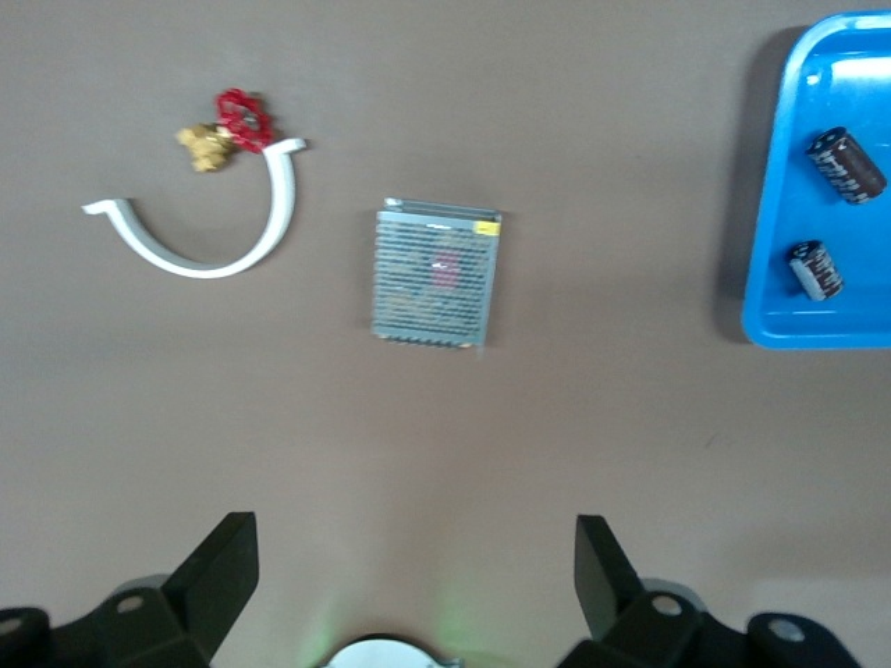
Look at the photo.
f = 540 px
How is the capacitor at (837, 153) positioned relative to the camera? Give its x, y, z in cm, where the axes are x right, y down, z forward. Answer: (30.4, -14.6, 42.0)
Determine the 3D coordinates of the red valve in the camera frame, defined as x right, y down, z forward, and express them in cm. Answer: (-16.3, -17.5, 42.1)
